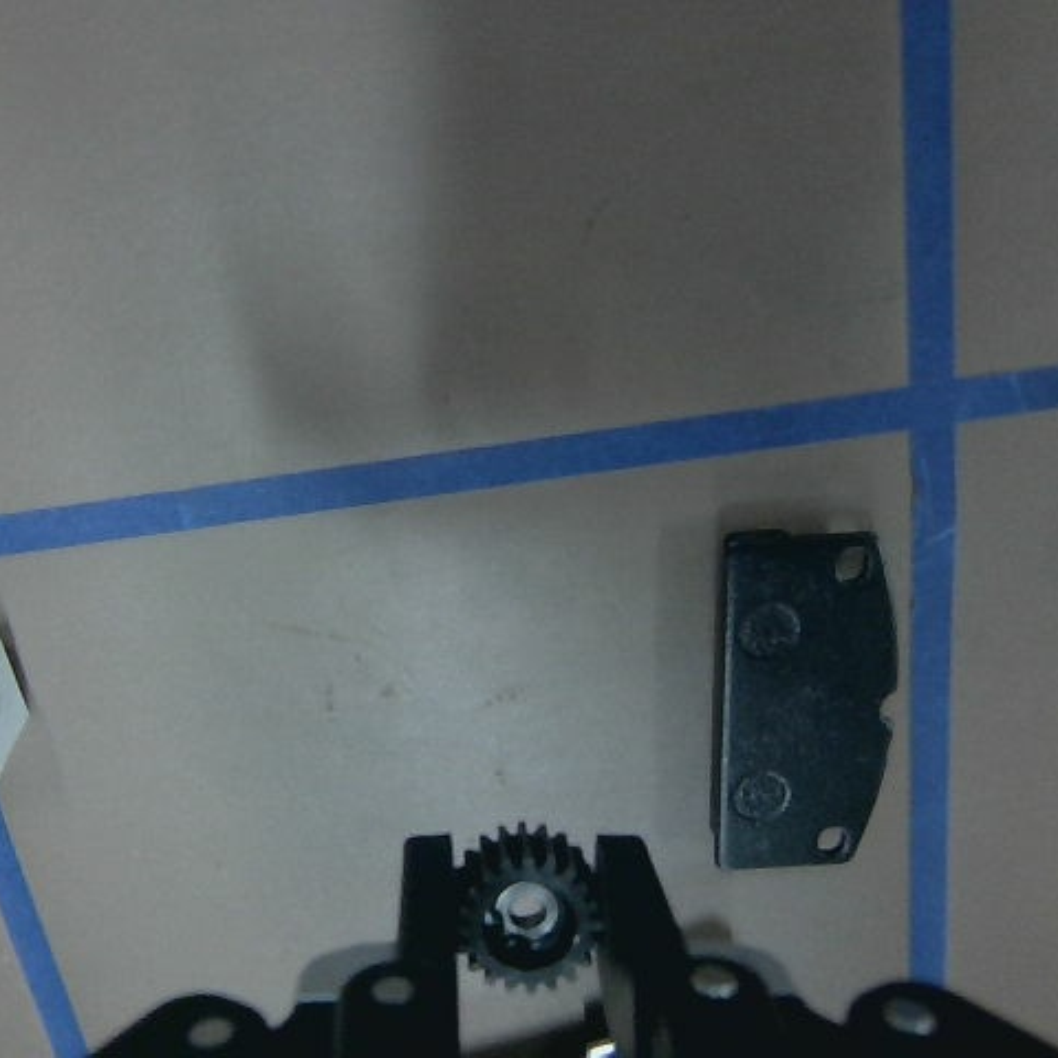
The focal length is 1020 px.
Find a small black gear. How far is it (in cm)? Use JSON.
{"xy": [530, 915], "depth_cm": 14.0}
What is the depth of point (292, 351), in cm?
22.4
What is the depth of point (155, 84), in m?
0.20
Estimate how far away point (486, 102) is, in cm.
20.7
